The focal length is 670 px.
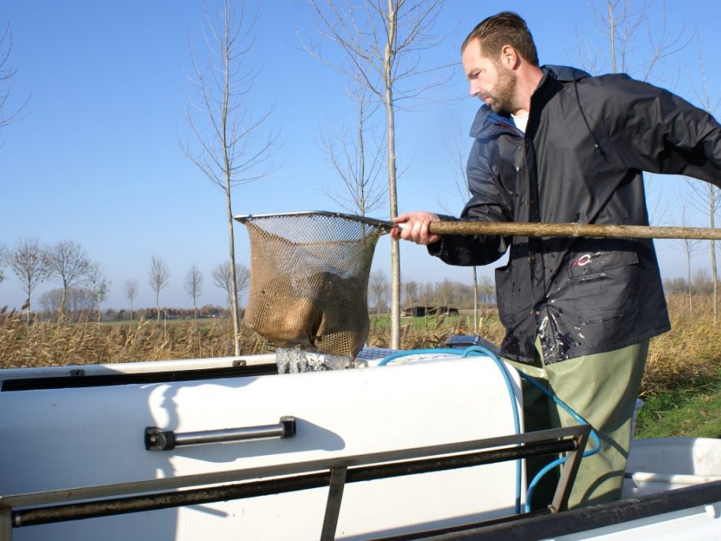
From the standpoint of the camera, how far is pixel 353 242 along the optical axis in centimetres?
253

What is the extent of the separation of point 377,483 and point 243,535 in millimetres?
419

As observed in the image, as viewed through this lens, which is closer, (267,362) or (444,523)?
(444,523)

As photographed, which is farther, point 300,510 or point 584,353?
point 584,353

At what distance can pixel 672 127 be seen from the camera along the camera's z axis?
8.05ft

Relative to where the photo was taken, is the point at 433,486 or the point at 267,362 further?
the point at 267,362

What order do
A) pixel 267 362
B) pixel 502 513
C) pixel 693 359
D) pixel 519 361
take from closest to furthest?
1. pixel 502 513
2. pixel 519 361
3. pixel 267 362
4. pixel 693 359

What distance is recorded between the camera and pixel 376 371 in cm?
214

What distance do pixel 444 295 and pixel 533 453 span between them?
17.3m

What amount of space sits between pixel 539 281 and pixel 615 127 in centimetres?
64

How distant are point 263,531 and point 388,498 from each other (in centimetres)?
39

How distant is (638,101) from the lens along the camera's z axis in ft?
8.08

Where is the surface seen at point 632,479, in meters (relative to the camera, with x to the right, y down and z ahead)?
(1.07, 0.82, 2.61)

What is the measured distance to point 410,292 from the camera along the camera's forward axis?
52.3 ft

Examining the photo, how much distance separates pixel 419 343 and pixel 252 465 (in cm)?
747

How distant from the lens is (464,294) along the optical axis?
22.8 metres

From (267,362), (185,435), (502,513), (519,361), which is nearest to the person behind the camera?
(185,435)

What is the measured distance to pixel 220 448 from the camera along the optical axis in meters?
1.86

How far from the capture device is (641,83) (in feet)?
8.29

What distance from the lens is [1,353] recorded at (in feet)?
24.3

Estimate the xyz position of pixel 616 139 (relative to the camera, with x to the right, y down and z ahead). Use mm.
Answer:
(954, -486, 2474)

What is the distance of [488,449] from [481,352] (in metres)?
0.38

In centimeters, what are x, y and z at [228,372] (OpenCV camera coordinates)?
(-62, 48, 316)
